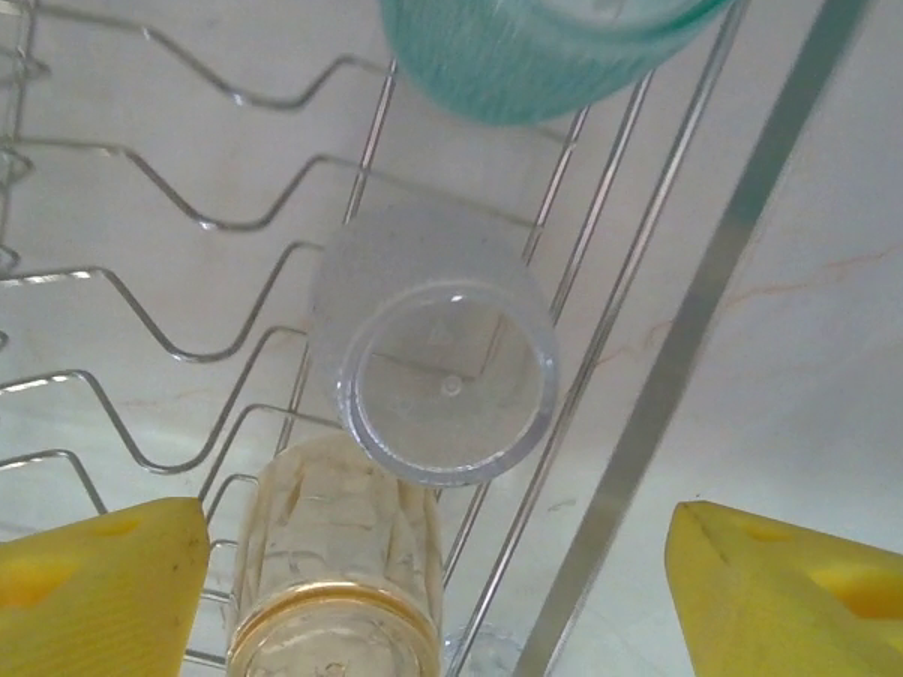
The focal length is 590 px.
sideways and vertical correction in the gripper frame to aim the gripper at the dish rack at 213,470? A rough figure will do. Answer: left 9cm and down 10cm
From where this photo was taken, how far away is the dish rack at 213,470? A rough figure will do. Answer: roughly 25cm
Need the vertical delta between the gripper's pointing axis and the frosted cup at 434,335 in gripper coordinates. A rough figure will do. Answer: up 1cm
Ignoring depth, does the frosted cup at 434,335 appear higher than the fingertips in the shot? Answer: yes
